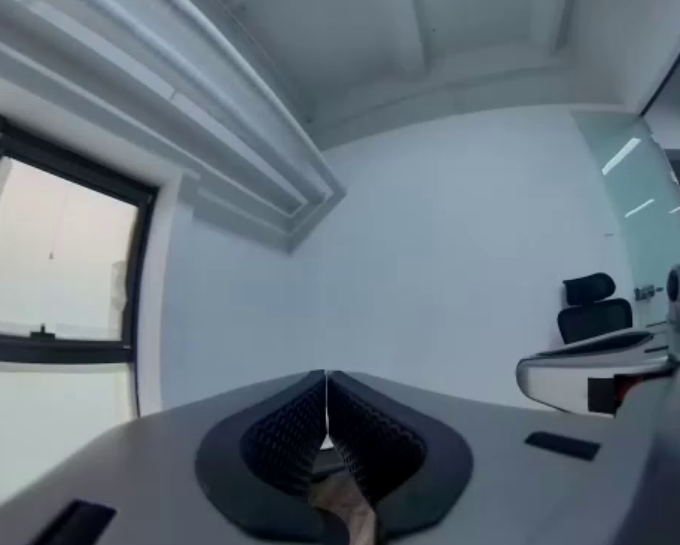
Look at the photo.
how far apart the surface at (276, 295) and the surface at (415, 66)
2428 mm

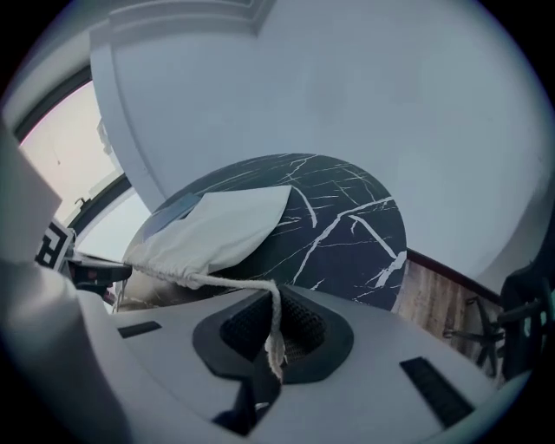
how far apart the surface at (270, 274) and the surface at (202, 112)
882 mm

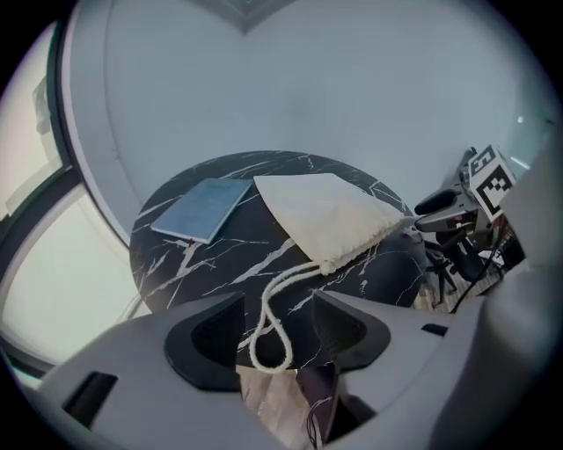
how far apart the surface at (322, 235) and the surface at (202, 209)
222 mm

